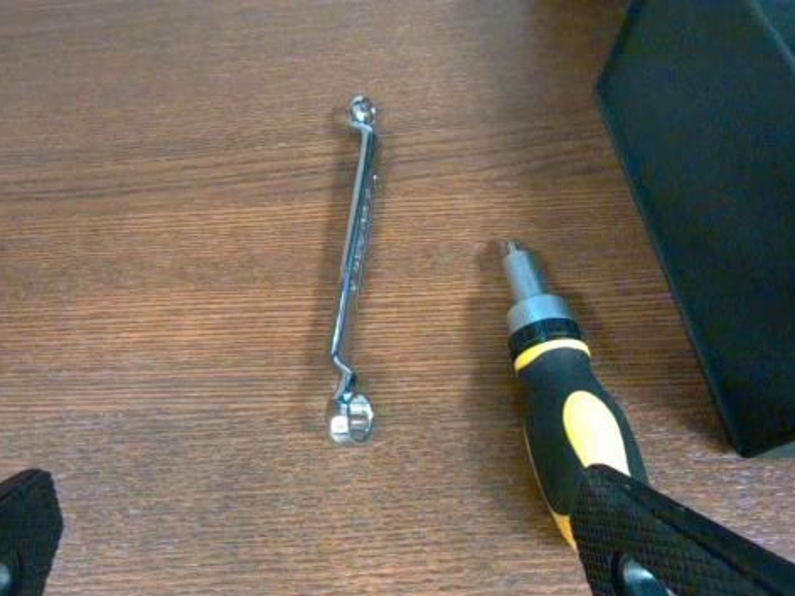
> Does a leftward nudge carry the yellow-black screwdriver @ (571, 428) toward the centre or away from the centre of the image?
toward the centre
> Which way could the yellow-black screwdriver @ (571, 428) slide in the image and risk hitting the silver wrench @ (356, 271), left or right?
left
> Scanning the photo bottom row first and moving up, which gets encountered earlier, the silver wrench @ (356, 271) or the yellow-black screwdriver @ (571, 428)?
the yellow-black screwdriver
